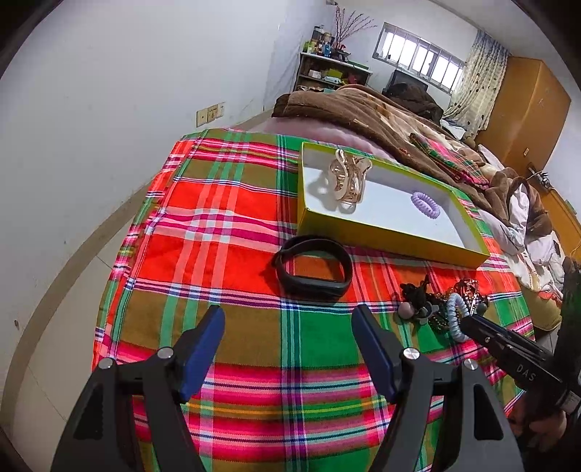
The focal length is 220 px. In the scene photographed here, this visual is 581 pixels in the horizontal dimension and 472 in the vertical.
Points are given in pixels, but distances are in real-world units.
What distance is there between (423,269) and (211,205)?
0.236 meters

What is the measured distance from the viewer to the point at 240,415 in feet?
0.355

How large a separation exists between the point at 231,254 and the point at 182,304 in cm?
5.7

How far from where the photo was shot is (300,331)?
152 mm

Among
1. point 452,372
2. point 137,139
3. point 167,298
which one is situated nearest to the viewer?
point 452,372

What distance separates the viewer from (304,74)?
1.782 meters

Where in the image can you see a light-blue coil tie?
(452, 318)

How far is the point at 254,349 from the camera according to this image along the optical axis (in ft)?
0.452

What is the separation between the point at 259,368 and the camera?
131 millimetres

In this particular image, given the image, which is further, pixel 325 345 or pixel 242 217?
pixel 242 217

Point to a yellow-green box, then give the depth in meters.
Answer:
[381, 232], 0.196 meters

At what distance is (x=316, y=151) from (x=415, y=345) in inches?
10.39

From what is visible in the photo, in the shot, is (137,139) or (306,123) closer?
(306,123)

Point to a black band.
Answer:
(312, 269)

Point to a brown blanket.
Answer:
(381, 120)

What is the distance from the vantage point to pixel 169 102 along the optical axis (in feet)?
2.328

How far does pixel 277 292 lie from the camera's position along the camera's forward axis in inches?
6.61

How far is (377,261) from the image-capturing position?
8.29 inches

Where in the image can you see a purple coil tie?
[425,203]

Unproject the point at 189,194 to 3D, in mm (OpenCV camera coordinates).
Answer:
(-103, -58, 213)

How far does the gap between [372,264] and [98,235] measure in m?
0.942

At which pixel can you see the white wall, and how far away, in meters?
[127,91], 0.480 meters

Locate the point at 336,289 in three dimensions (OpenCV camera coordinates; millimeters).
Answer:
(37, 30, 164)
